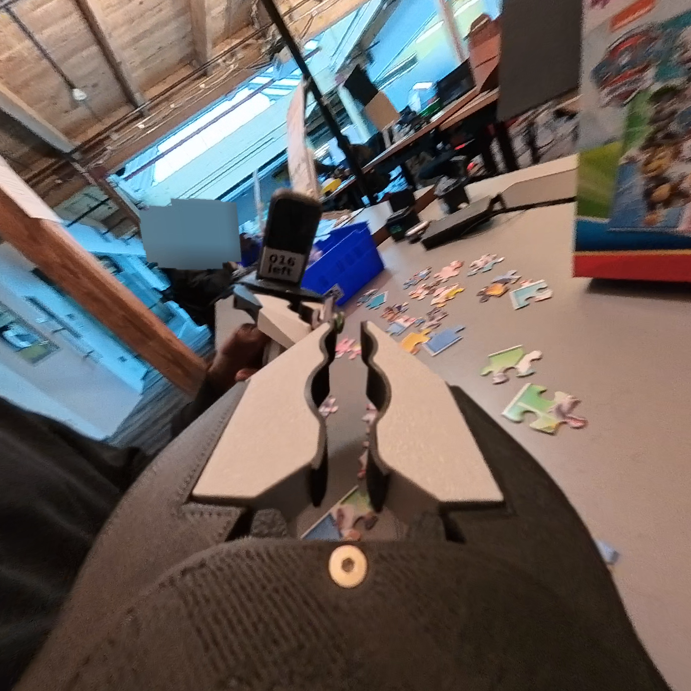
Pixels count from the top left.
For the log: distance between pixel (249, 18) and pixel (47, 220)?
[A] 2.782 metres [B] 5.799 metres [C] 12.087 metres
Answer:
[B] 5.799 metres
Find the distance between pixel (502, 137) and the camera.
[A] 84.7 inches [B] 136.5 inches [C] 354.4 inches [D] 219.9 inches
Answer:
[A] 84.7 inches
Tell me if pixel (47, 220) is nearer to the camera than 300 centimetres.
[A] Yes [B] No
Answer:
[A] Yes
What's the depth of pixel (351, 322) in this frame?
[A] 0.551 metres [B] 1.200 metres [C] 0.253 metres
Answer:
[A] 0.551 metres
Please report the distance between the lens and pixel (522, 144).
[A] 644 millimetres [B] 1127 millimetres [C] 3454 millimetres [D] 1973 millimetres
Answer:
[C] 3454 millimetres
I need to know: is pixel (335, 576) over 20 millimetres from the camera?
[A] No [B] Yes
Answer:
[B] Yes
